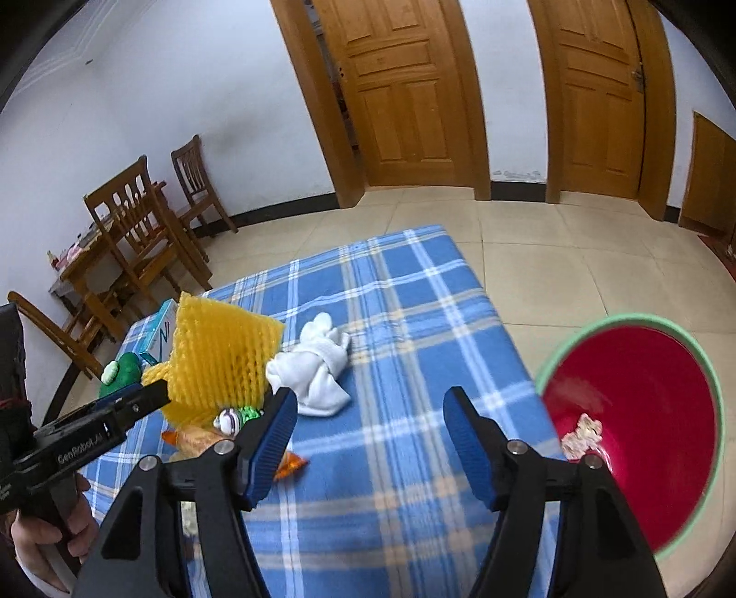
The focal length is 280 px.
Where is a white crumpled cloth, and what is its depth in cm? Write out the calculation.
Pixel: (318, 364)
Opposite edges: (293, 345), (350, 400)
Size in pixels = sqrt((350 - 293)^2 + (400 - 345)^2) = 79 px
Real size ≈ 5.8 cm
Distance from the camera = focal length * real size / size in pixels = 280 * 5.8 / 79 = 20.6 cm
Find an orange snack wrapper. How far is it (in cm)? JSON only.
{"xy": [193, 437], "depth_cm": 15.8}
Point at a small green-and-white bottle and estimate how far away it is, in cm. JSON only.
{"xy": [235, 416], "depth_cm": 17.5}
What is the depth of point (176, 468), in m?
0.064
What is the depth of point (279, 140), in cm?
151.2
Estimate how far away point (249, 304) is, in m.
0.327
